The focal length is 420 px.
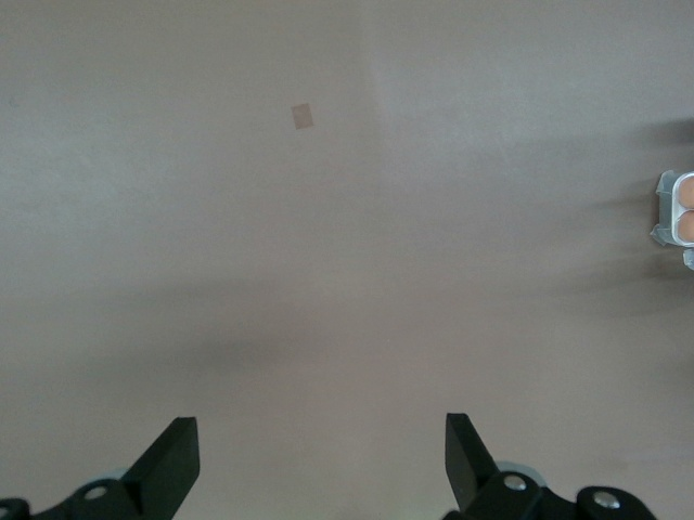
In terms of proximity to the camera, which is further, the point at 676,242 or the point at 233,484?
the point at 233,484

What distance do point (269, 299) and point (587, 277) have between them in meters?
0.45

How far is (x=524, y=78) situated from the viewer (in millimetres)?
551

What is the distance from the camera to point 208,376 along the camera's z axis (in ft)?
2.01

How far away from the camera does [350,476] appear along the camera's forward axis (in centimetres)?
64.3

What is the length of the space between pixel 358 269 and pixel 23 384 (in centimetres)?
51.9

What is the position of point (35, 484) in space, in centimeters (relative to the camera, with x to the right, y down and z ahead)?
(-48.0, 33.5, 63.6)

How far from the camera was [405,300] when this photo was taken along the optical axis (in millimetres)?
599

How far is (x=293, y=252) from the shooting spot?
0.58 m

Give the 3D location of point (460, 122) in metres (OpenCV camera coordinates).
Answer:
(0.147, -0.190, 0.559)

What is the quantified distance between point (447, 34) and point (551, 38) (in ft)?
0.45

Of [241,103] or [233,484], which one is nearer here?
[241,103]

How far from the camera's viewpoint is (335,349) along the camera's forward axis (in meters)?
0.61

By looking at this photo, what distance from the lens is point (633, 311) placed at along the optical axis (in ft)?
1.99

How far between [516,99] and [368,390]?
1.494 ft

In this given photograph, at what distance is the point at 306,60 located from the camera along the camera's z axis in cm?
54.3

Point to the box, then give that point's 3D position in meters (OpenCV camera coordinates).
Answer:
[664, 208], at (0.429, -0.077, 0.569)
